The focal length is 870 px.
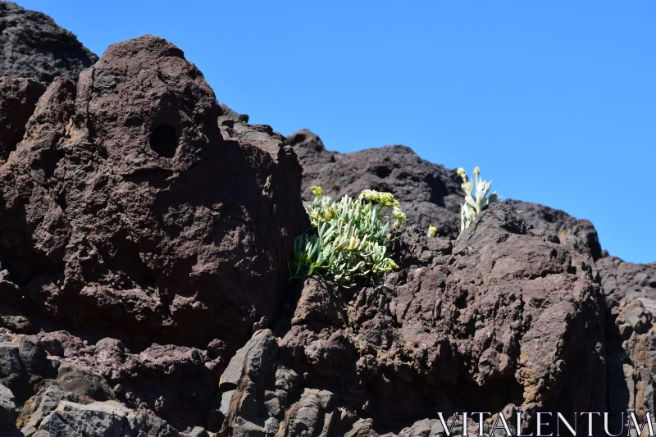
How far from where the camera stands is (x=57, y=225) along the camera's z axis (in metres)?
7.04

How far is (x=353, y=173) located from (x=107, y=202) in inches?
254

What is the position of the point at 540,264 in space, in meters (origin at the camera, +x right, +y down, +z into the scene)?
(2.00, 0.43, 8.20)

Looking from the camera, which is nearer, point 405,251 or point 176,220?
point 176,220

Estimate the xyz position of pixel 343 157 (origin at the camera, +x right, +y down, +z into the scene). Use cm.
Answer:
(25, -96, 1362)

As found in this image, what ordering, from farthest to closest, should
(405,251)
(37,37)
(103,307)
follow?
(37,37), (405,251), (103,307)

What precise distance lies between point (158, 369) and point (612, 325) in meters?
4.92

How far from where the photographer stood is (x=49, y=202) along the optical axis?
7082 millimetres

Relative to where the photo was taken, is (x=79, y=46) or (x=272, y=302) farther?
(x=79, y=46)

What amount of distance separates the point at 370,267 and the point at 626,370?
2.75m

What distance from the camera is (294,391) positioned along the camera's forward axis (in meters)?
7.14

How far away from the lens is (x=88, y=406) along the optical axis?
592cm

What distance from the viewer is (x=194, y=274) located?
705 centimetres

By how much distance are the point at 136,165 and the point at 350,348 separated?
2.38 metres

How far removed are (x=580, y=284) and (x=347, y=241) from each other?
219 centimetres

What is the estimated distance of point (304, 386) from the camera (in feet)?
23.9

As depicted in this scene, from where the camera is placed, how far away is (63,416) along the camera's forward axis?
562 cm

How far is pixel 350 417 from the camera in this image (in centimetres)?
729

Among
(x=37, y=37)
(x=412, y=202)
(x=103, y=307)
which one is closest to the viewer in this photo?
(x=103, y=307)

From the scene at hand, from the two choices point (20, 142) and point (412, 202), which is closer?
point (20, 142)

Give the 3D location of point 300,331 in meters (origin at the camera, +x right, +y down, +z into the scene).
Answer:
(-0.24, 0.97, 7.50)

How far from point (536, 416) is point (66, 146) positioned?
4514 mm

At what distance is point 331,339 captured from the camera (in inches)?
293
